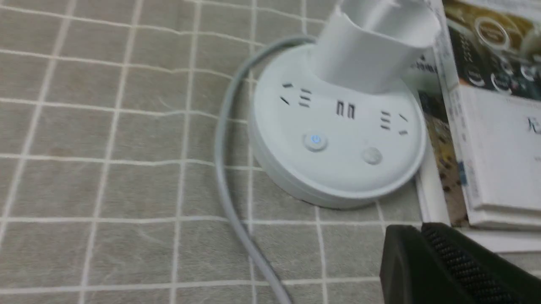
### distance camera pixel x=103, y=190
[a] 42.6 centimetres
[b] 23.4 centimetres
b

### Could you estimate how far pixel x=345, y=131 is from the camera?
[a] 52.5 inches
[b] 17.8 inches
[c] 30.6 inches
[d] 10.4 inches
d

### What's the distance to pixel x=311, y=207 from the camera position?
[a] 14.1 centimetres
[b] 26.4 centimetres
b

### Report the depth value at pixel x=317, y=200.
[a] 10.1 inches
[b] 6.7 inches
a

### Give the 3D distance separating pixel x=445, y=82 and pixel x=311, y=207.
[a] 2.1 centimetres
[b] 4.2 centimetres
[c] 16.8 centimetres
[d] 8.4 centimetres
c

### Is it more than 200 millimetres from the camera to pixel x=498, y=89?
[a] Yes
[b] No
a

